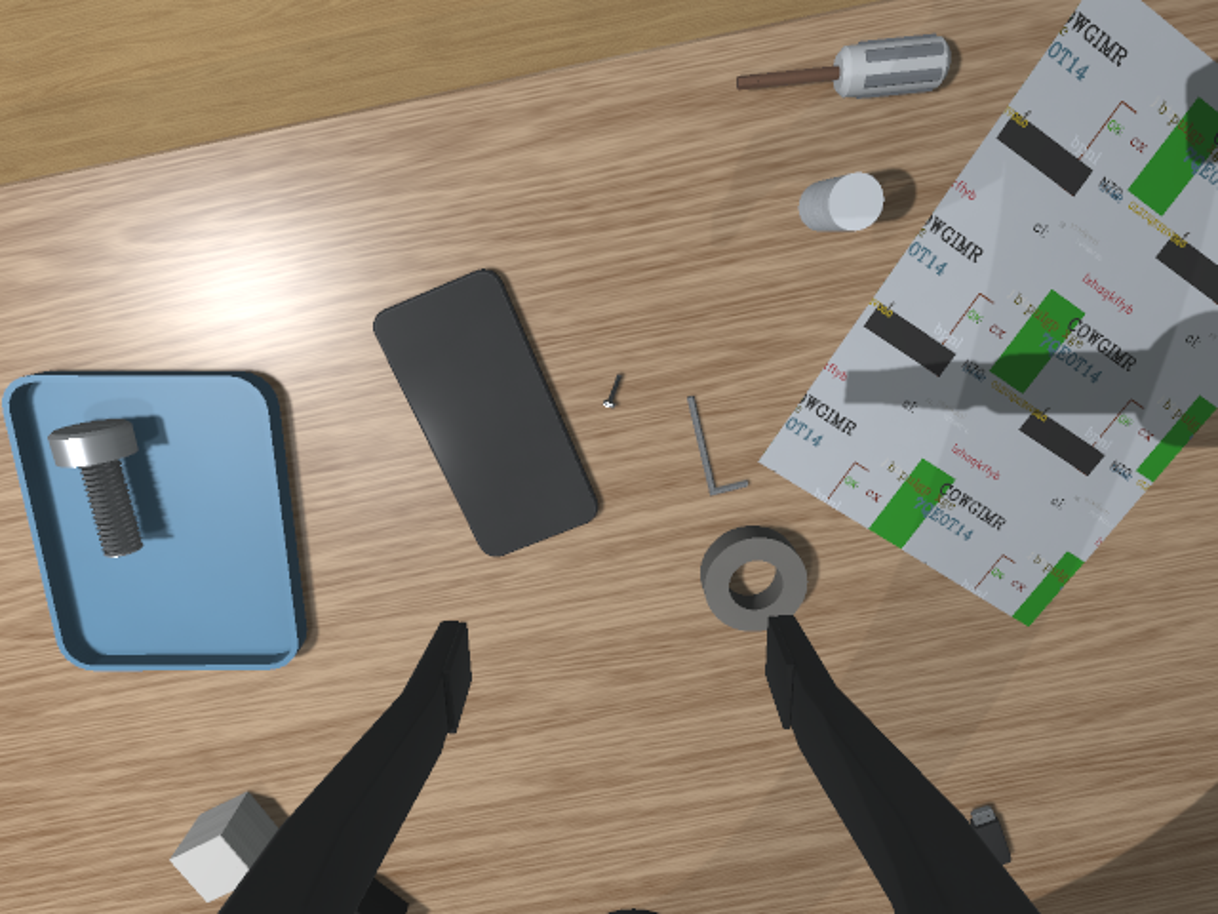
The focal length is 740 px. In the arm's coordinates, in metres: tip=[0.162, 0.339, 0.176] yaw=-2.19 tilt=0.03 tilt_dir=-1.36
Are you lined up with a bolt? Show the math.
Bolt: at (613, 393)
Going straight down, the gripper lands at: (602, 403)
Gap right in the image: about 0.007 m
Gap up in the image: about 0.006 m
Image right, in the arm's axes = (cos(yaw), sin(yaw)) = (cos(-2.19), sin(-2.19)) = (-0.580, -0.814)
Image up, in the arm's axes = (-sin(yaw), cos(yaw)) = (0.814, -0.580)
Move = gap right * image right + gap up * image up = 0.007 * (-0.580, -0.814) + 0.006 * (0.814, -0.580) = (0.001, -0.009) m
Target = tip + move = (0.162, 0.339) + (0.001, -0.009) = (0.163, 0.330) m
Length of the move = sqrt(0.001^2 + (-0.009)^2) = 0.009 m
Lined up (within 0.02 m)? 0.009 < 0.02, so yes
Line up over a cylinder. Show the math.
Cylinder: at (842, 202)
Going straight down, the gripper lands at: (602, 403)
Gap right in the image: about 0.113 m
Gap up in the image: about 0.103 m
Image right, in the arm's axes = (cos(yaw), sin(yaw)) = (cos(-2.19), sin(-2.19)) = (-0.580, -0.814)
Image up, in the arm's axes = (-sin(yaw), cos(yaw)) = (0.814, -0.580)
Move = gap right * image right + gap up * image up = 0.113 * (-0.580, -0.814) + 0.103 * (0.814, -0.580) = (0.018, -0.152) m
Target = tip + move = (0.162, 0.339) + (0.018, -0.152) = (0.180, 0.187) m
Length of the move = sqrt(0.018^2 + (-0.152)^2) = 0.153 m
Lined up before moving (within 0.02 m)? 0.153 >= 0.02, so no
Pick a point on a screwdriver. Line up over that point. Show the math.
Screwdriver: at (872, 69)
Going straight down, the gripper lands at: (602, 403)
Gap right in the image: about 0.133 m
Gap up in the image: about 0.165 m
Image right, in the arm's axes = (cos(yaw), sin(yaw)) = (cos(-2.19), sin(-2.19)) = (-0.580, -0.814)
Image up, in the arm's axes = (-sin(yaw), cos(yaw)) = (0.814, -0.580)
Move = gap right * image right + gap up * image up = 0.133 * (-0.580, -0.814) + 0.165 * (0.814, -0.580) = (0.057, -0.204) m
Target = tip + move = (0.162, 0.339) + (0.057, -0.204) = (0.219, 0.135) m
Length of the move = sqrt(0.057^2 + (-0.204)^2) = 0.212 m
Lined up before moving (within 0.02 m)? 0.212 >= 0.02, so no
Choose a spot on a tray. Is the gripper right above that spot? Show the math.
Tray: at (187, 515)
Going straight down, the gripper lands at: (602, 403)
Gap right in the image: about -0.244 m
Gap up in the image: about -0.061 m
Image right, in the arm's axes = (cos(yaw), sin(yaw)) = (cos(-2.19), sin(-2.19)) = (-0.580, -0.814)
Image up, in the arm's axes = (-sin(yaw), cos(yaw)) = (0.814, -0.580)
Move = gap right * image right + gap up * image up = -0.244 * (-0.580, -0.814) + (-0.061) * (0.814, -0.580) = (0.092, 0.234) m
Target = tip + move = (0.162, 0.339) + (0.092, 0.234) = (0.254, 0.573) m
Length of the move = sqrt(0.092^2 + 0.234^2) = 0.251 m
Lined up (within 0.02 m)? 0.251 >= 0.02, so no
